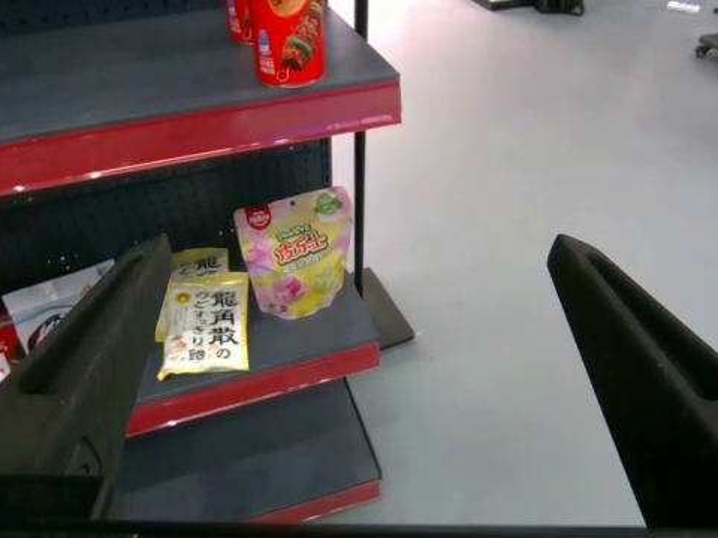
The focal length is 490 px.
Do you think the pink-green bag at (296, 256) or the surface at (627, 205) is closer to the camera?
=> the pink-green bag at (296, 256)
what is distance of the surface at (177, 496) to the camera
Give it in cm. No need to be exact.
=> 101cm
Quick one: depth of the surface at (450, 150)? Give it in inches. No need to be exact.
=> 90in
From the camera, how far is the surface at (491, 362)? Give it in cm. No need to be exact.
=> 150cm
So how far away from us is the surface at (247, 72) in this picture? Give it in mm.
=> 485mm
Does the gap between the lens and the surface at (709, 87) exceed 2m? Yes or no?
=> yes
